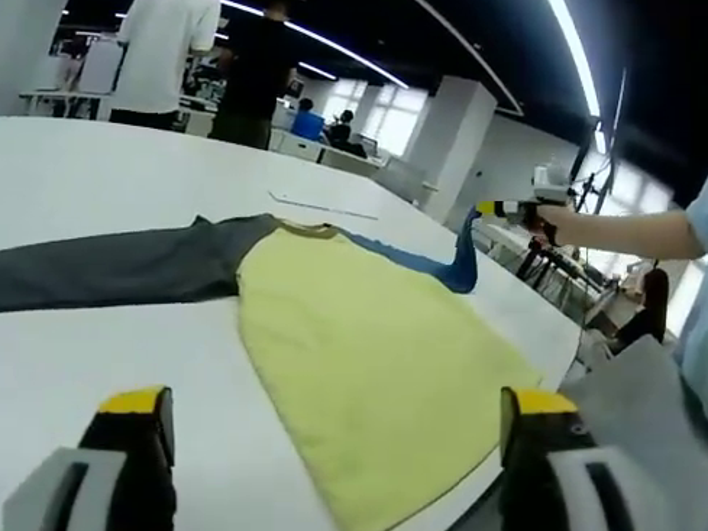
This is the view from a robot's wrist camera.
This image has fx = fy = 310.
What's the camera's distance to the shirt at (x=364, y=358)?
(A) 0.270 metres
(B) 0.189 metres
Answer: (A) 0.270 metres
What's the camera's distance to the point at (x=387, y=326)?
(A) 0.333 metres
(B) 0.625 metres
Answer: (A) 0.333 metres
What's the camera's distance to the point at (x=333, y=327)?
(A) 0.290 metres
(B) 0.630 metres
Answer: (A) 0.290 metres
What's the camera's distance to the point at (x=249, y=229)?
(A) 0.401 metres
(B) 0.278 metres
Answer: (A) 0.401 metres
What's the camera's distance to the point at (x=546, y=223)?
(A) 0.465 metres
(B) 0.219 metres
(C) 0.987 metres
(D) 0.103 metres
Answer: (A) 0.465 metres
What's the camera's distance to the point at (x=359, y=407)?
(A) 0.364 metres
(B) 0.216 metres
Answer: (B) 0.216 metres
